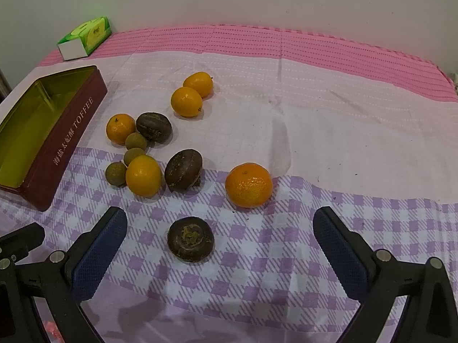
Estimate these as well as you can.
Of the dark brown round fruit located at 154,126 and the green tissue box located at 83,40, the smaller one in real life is the dark brown round fruit.
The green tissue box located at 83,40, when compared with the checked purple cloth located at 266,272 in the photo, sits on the left.
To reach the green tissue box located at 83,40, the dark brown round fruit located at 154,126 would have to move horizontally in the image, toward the left.
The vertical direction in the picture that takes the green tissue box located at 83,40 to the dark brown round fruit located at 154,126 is down.
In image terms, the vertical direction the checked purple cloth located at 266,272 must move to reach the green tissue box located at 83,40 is up.
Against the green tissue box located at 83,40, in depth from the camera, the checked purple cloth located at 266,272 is closer.
